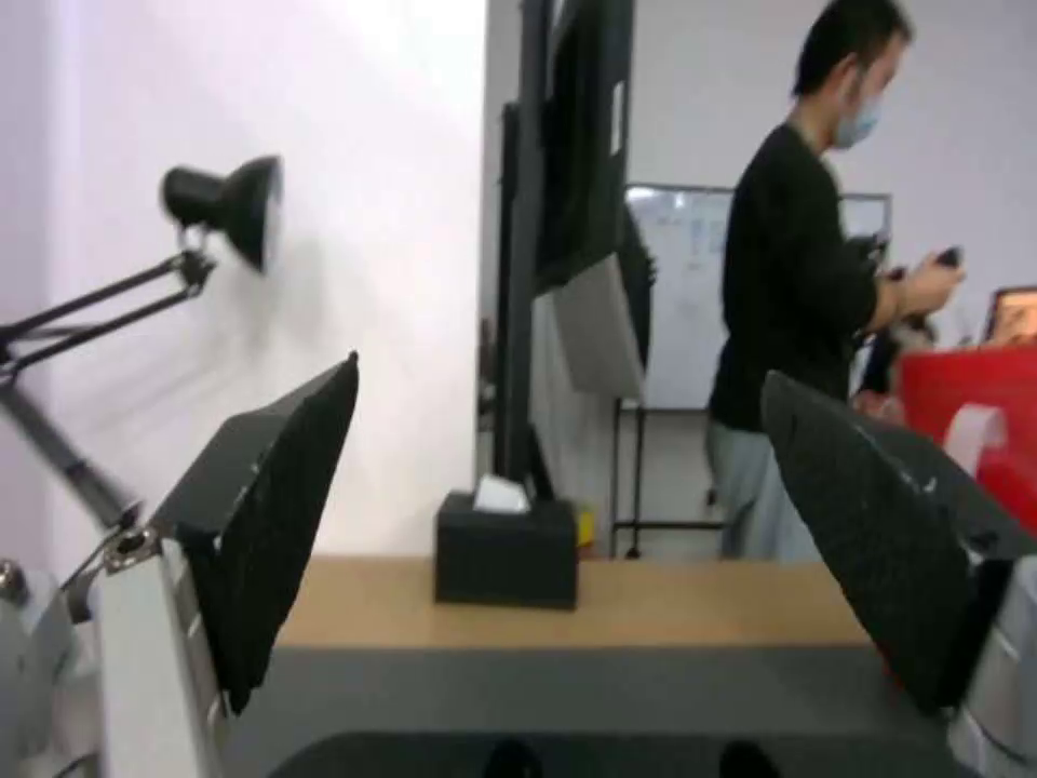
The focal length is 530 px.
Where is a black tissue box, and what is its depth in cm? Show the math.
Location: (516, 560)
Edge pixels: (437, 546), (577, 554)
Apparent size = √((577 - 437)² + (554 - 546)²) = 140 px
True size ≈ 18.4 cm
Distance from the camera = focal length · true size / apparent size = 530 · 18.4 / 140 = 69.7 cm
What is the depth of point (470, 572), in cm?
69.2
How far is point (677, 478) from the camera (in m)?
2.970
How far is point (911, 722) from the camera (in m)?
0.504
